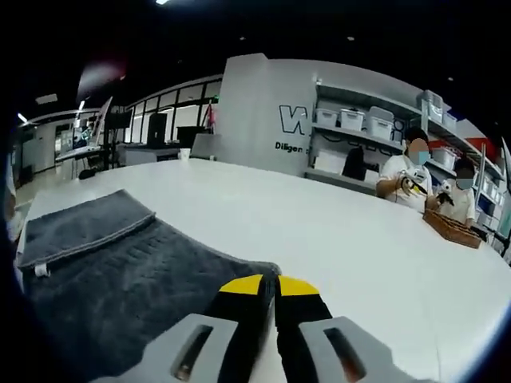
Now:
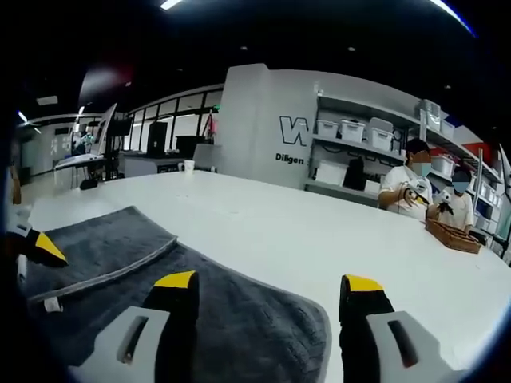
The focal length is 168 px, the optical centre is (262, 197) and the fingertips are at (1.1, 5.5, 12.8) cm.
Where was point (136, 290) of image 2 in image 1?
[110, 256]
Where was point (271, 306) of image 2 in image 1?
[225, 278]
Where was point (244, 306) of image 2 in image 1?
[199, 276]
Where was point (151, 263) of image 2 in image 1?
[128, 235]
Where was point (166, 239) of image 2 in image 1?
[145, 215]
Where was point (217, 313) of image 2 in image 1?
[172, 281]
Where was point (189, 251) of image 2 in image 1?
[163, 225]
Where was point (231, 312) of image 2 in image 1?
[185, 281]
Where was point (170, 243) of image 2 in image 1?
[147, 218]
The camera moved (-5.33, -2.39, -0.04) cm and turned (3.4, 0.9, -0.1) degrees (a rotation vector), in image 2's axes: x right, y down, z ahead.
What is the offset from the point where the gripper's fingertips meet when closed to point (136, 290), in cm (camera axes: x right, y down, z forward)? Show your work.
Same point in image 1: (110, 256)
Lens distortion: too large to triangulate
Estimated depth ≈ 13.3 cm
Right of the camera ≈ -14.9 cm
Down from the camera ≈ 10.9 cm
Offset = (right, down, depth) − fingertips = (-14.9, 10.9, 13.3) − (1.1, 5.5, 12.8) = (-16.0, 5.4, 0.5) cm
Between the fingers? no
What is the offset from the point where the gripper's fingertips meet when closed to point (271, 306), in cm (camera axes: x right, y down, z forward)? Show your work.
Same point in image 1: (225, 278)
Lens distortion: too large to triangulate
Estimated depth ≈ 16.3 cm
Right of the camera ≈ 1.0 cm
Down from the camera ≈ 12.5 cm
Offset = (right, down, depth) − fingertips = (1.0, 12.5, 16.3) − (1.1, 5.5, 12.8) = (-0.1, 7.0, 3.5) cm
Between the fingers? no
